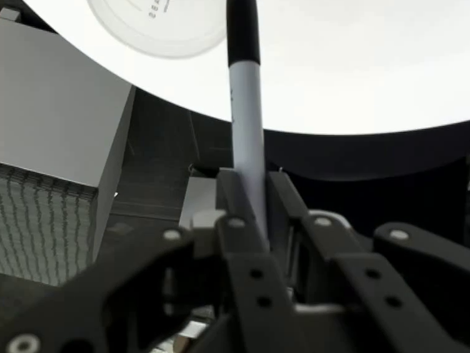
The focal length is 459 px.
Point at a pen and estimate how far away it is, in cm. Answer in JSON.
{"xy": [245, 95], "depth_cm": 16.6}
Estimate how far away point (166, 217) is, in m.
2.411
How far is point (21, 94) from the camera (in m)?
1.277
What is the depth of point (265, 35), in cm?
42.2
